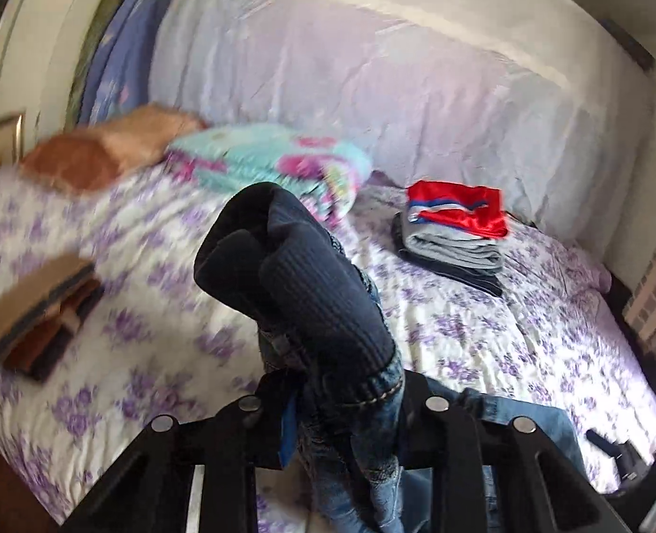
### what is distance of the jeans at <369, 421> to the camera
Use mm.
74 millimetres

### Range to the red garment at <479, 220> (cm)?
55.7 centimetres

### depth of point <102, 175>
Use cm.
42.9 centimetres

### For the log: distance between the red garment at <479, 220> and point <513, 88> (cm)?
57.5 centimetres

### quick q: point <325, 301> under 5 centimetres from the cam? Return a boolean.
false

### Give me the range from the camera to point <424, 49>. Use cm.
69.6 centimetres

